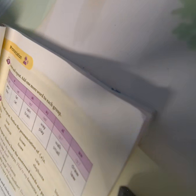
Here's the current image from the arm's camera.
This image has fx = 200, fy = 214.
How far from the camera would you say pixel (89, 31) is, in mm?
134 mm or so.

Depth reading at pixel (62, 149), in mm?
Around 144 mm.

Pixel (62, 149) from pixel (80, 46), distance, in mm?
Somewhere around 70 mm.

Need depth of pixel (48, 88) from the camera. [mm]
Looks like 151 mm.

